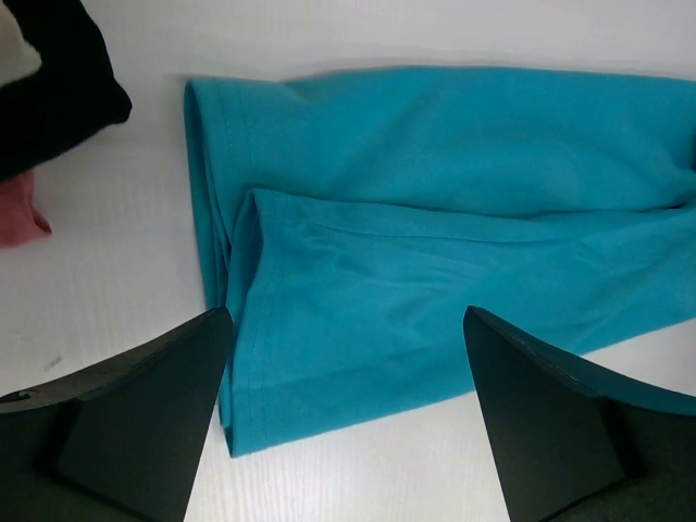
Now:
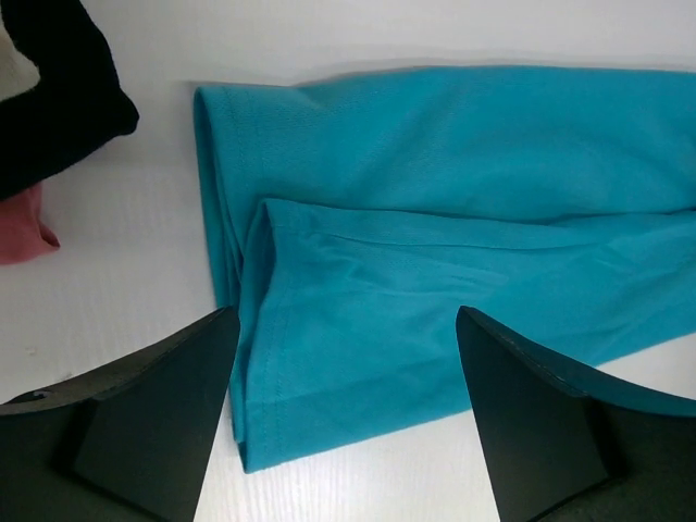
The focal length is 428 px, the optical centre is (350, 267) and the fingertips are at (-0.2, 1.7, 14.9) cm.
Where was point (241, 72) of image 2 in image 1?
[232, 66]
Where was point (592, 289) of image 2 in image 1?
[568, 283]
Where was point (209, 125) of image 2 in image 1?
[199, 117]
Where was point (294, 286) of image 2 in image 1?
[280, 274]
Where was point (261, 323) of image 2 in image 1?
[248, 309]
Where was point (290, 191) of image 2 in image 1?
[277, 182]
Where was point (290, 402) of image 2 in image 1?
[276, 388]
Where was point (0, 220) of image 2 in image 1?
out of view
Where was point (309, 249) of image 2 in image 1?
[295, 238]
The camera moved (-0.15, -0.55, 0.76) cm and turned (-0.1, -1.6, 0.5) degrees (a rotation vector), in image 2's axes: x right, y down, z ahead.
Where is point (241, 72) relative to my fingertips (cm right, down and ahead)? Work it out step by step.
Same point in image 1: (232, 66)
Lens distortion: small
Without the rotation = (232, 66) rotated by (0.1, 1.6, -0.5) degrees = (243, 68)
Parallax in y = 68 - 72 = -4 px, too small to triangulate
Depth ≈ 17.9 cm
Right of the camera ≈ -4.6 cm
Down from the camera ≈ -8.3 cm
Offset = (right, down, depth) - fingertips = (-4.6, -8.3, 17.9) - (-0.2, 1.7, 14.9) = (-4.4, -10.0, 3.0) cm
Between the fingers? no
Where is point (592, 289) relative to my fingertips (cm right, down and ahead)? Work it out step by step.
Same point in image 1: (568, 283)
Lens distortion: small
Without the rotation = (568, 283) rotated by (0.1, 1.6, -0.5) degrees = (583, 281)
Parallax in x = 583 - 592 = -9 px, too small to triangulate
Depth ≈ 28.3 cm
Right of the camera ≈ 16.2 cm
Down from the camera ≈ 1.5 cm
Offset = (right, down, depth) - fingertips = (16.2, 1.5, 28.3) - (-0.2, 1.7, 14.9) = (16.4, -0.2, 13.4) cm
Between the fingers? no
